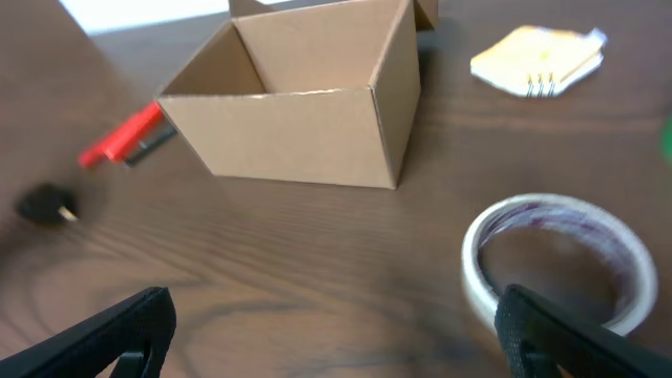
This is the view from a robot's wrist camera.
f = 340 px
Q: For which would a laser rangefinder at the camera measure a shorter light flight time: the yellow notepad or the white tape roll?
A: the white tape roll
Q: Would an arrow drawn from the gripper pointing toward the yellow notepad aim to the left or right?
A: right
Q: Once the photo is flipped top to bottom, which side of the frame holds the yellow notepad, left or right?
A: right
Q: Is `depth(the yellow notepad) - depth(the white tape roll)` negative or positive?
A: positive
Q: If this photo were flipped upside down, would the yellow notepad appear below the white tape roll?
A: yes
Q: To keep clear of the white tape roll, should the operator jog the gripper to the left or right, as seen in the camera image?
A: left
